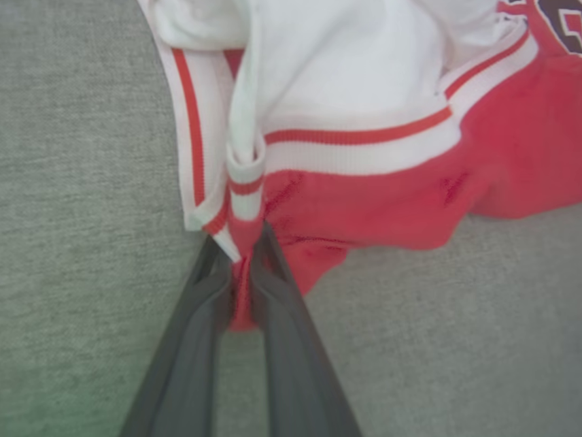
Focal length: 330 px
The point at (185, 182) is at a depth of 10 centimeters.
Going straight from the point at (144, 139) to the point at (81, 231) covers 3 centimeters.
As the crow flies, the point at (115, 77) to the point at (185, 182) is 4 centimeters.
Along the camera's viewing axis, the point at (196, 62) is 11 centimeters out.
